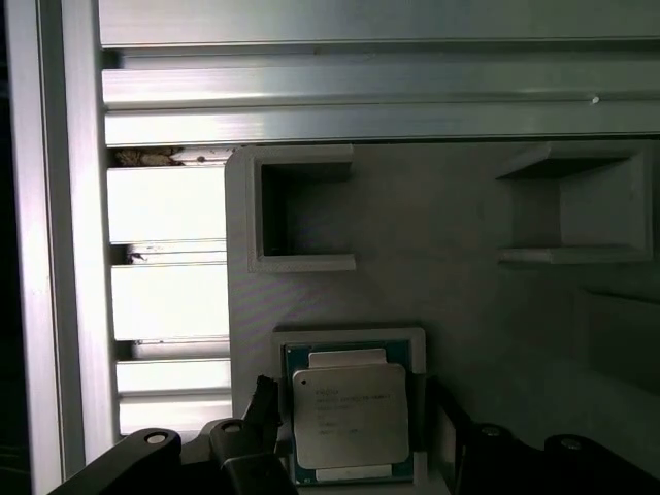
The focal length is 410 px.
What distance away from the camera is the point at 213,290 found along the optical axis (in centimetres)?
16.8

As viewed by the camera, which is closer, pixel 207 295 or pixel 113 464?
pixel 113 464

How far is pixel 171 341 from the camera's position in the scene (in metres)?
0.17

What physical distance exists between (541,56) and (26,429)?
27.0cm

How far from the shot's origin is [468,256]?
0.16 metres

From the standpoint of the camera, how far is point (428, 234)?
0.535ft

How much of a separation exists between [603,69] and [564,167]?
6.3 cm

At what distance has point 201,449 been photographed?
104 millimetres

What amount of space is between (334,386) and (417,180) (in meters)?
0.09

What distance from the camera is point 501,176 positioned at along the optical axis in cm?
16.0

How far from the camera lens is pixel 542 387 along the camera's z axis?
16.6 centimetres

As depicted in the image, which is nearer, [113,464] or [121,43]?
[113,464]

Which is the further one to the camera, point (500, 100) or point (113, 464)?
point (500, 100)

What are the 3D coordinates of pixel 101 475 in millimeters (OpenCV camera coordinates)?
(-46, 45, 82)

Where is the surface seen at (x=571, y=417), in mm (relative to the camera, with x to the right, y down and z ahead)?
(101, 67, 167)

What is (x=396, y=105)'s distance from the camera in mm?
168

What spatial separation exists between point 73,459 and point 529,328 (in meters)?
0.20

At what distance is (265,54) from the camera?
166 mm

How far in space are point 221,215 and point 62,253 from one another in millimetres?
67

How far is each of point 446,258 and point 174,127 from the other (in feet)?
0.40

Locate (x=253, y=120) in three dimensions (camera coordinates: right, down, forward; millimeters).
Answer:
(-31, -55, 167)
